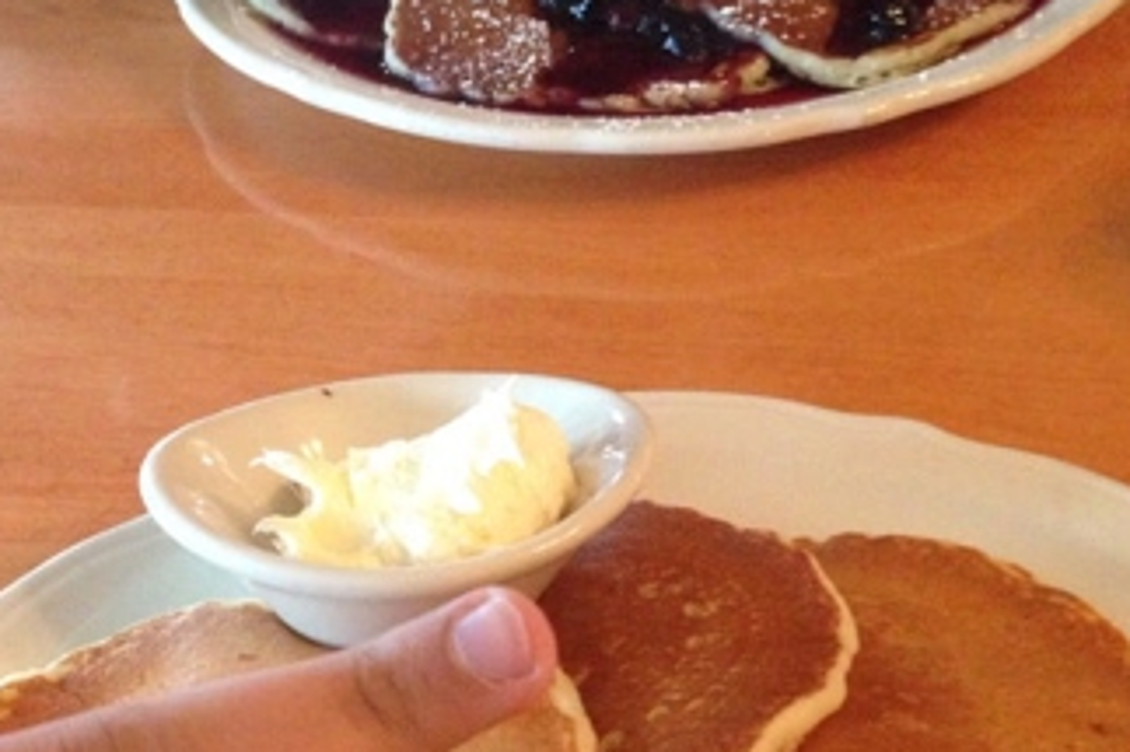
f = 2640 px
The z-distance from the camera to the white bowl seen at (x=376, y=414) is 560 millimetres.
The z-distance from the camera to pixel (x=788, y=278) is 675 millimetres.
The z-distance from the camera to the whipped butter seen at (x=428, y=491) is 516 millimetres.
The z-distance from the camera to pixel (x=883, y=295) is 664 millimetres.
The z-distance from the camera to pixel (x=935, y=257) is 677 millimetres.
